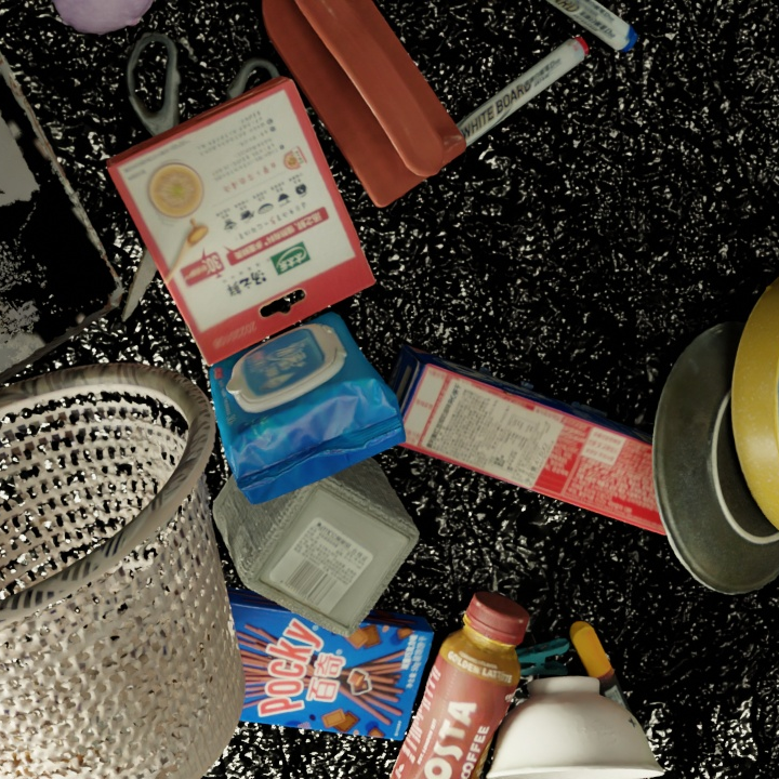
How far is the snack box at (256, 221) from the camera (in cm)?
57.5
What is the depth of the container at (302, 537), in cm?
60.0
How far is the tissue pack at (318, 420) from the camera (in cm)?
55.9
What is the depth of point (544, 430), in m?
0.615
